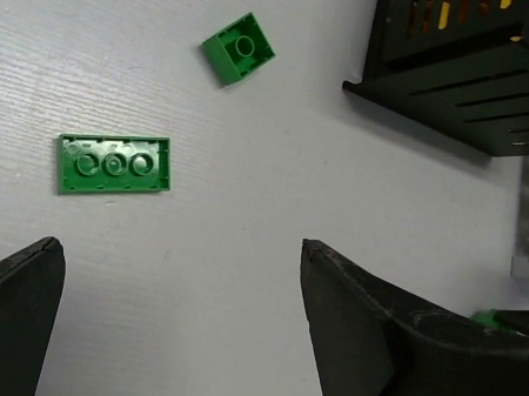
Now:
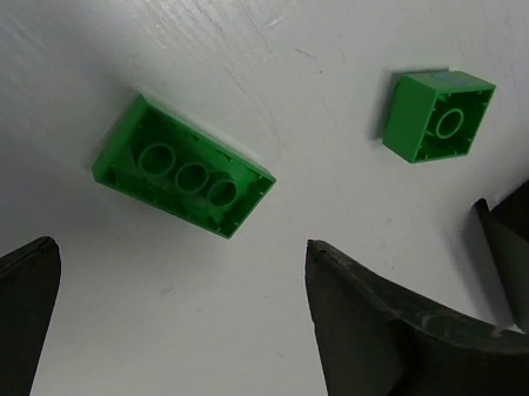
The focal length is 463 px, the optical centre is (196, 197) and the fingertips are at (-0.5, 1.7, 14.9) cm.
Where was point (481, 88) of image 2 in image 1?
[242, 18]
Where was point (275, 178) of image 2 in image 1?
[166, 136]
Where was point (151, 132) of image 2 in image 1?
[76, 149]
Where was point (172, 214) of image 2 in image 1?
[120, 192]
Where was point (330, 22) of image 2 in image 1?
[137, 44]
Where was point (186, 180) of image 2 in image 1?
[114, 166]
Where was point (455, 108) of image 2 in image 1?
[239, 37]
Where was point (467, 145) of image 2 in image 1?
[269, 50]
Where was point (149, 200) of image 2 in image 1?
[99, 187]
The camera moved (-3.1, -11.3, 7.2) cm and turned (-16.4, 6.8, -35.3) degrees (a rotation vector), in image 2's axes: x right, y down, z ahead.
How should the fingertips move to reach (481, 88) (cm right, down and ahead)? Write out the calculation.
Same point in image 1: (242, 18)
Lens distortion: small
Without the rotation = (242, 18) rotated by (16.4, -6.8, 35.3) degrees = (344, -88)
Disparity in y = -88 - 88 = -176 px
Pixels from centre = -88 - 197 = -285 px
Depth = (focal length * move down - pixels from centre * move ahead) / disparity = (463 * (-11.3) - (-285) * 7.2) / (-176) = (-5231.9 - (-2052)) / (-176) = -3179.9 / (-176) = 18.1 cm
Right of the camera ≈ 11.3 cm
Down from the camera ≈ -4.3 cm
From the fingertips = (right, down, depth) - fingertips = (11.3, -4.3, 18.1) - (-0.5, 1.7, 14.9) = (11.8, -6.0, 3.2) cm
Would closing now pinch that exact spot? no
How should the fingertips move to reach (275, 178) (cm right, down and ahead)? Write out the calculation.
Same point in image 1: (166, 136)
Lens distortion: small
Without the rotation = (166, 136) rotated by (16.4, -6.8, 35.3) degrees = (196, -25)
Disparity in y = -25 - 178 = -203 px
Pixels from centre = -25 - 197 = -222 px
Depth = (focal length * move down - pixels from centre * move ahead) / disparity = (463 * (-11.3) - (-222) * 7.2) / (-203) = (-5231.9 - (-1598.4)) / (-203) = -3633.5 / (-203) = 17.9 cm
Right of the camera = (x - centre x) * depth / focal length = (275 - 196) * 17.9 / 463 = 3.1 cm
Down from the camera = (y - centre y) * depth / focal length = (178 - 197) * 17.9 / 463 = -0.7 cm
From the fingertips = (right, down, depth) - fingertips = (3.1, -0.7, 17.9) - (-0.5, 1.7, 14.9) = (3.6, -2.4, 3.0) cm
Would closing now pinch that exact spot? no
